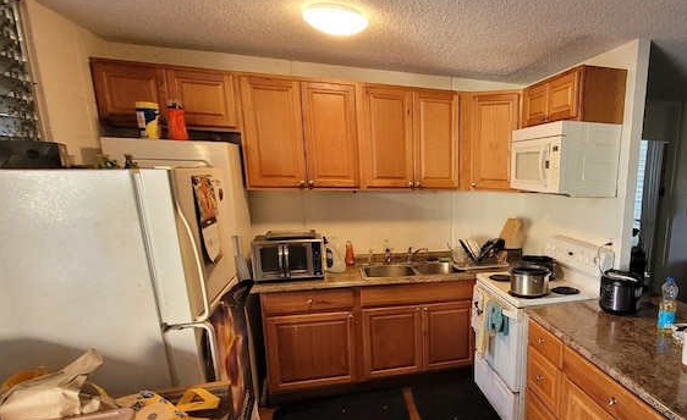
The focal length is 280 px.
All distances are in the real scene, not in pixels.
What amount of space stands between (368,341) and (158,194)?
176 cm

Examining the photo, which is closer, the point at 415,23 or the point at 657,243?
the point at 415,23

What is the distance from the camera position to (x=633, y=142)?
1.69 meters

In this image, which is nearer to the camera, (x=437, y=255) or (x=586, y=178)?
(x=586, y=178)

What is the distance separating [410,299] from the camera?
209 cm

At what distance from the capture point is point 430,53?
74.1 inches

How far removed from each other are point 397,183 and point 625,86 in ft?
4.68

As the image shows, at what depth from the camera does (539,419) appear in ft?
5.29

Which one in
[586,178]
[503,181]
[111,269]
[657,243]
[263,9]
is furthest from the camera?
[657,243]

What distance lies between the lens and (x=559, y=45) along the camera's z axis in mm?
1720

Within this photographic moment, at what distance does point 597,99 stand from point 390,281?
1.67m

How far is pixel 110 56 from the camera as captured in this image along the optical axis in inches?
69.2

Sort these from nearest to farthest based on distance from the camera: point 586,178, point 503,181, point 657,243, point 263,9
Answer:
1. point 263,9
2. point 586,178
3. point 503,181
4. point 657,243

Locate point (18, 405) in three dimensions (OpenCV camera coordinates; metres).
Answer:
(-0.81, 0.49, 0.66)

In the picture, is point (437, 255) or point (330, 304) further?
point (437, 255)

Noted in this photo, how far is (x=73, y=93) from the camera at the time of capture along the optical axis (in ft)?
4.86

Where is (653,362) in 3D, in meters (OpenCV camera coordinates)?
(1.25, 0.61, 1.20)

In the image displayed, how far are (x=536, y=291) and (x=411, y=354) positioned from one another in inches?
38.6

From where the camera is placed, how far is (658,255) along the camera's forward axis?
3.15 meters

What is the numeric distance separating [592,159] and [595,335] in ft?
3.29

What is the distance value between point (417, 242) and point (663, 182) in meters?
2.78

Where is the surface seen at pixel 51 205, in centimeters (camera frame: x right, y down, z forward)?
(-93, -1, 84)

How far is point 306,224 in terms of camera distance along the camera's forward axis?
2402 millimetres
